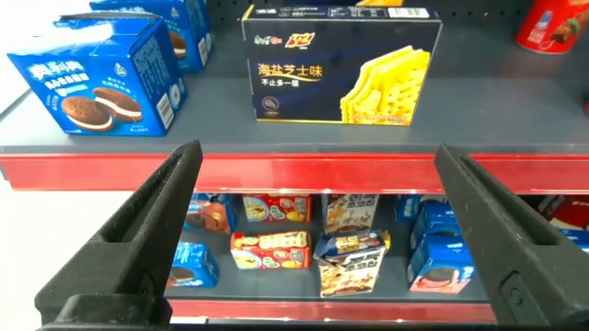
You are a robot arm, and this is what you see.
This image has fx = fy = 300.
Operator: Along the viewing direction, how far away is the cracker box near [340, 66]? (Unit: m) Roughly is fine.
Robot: Approximately 0.26 meters
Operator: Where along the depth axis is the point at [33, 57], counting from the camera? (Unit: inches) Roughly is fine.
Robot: Approximately 10 inches
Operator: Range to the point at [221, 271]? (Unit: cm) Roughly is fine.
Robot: Approximately 61 centimeters
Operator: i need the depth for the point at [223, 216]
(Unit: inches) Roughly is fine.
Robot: Approximately 25 inches
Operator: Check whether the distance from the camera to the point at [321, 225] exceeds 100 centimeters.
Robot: No
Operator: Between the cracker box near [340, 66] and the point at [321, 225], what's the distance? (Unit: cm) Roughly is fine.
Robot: Approximately 46 centimeters
